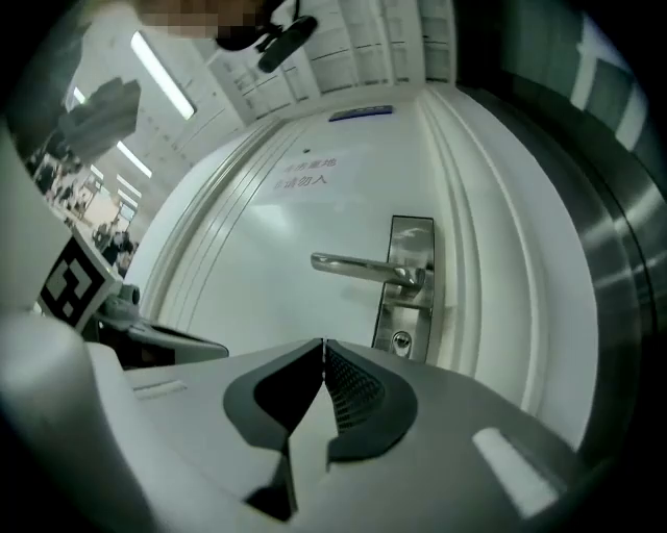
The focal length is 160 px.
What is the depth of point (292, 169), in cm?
45.2
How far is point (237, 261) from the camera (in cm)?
34.1
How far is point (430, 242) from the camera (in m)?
0.218
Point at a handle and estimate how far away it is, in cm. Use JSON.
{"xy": [386, 273], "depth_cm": 16.1}
